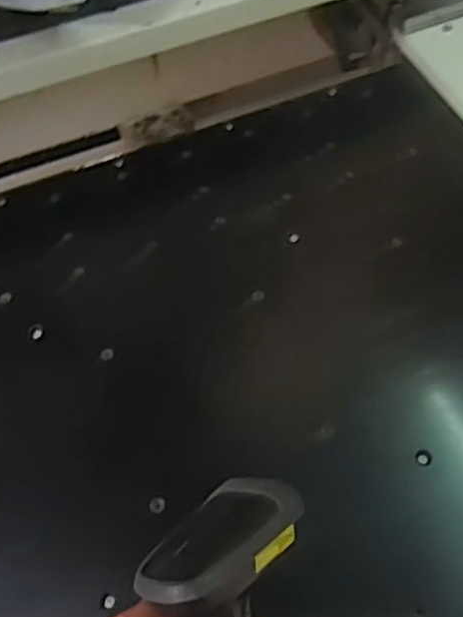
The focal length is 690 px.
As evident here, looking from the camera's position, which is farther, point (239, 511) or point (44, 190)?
point (44, 190)

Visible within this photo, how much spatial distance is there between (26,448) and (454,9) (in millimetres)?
656

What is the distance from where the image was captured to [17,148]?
132.4cm

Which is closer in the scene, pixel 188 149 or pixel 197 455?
pixel 197 455

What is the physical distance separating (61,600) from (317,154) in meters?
0.469

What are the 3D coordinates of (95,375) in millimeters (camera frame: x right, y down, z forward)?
(-116, 57, 604)

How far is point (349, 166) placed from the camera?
70.6cm

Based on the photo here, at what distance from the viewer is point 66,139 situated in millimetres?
1340

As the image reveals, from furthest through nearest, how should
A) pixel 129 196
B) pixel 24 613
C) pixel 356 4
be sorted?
pixel 356 4, pixel 129 196, pixel 24 613

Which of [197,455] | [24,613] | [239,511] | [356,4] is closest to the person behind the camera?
[239,511]

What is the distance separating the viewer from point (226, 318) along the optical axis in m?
0.644

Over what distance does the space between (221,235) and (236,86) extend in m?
0.495

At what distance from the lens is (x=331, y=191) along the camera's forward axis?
69.9 cm

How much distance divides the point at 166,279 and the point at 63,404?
0.146 m

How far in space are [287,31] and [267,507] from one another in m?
0.829

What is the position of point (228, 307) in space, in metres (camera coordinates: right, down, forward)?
(-0.003, -0.002, 0.647)

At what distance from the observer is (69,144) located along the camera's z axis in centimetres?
134.1

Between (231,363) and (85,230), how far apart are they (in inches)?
7.87

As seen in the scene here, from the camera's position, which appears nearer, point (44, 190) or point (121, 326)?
point (121, 326)

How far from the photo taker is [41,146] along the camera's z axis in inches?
52.52

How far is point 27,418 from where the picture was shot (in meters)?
0.589

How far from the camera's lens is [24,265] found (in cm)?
67.1

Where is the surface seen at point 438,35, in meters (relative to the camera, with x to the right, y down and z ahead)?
(0.237, -0.313, 0.772)
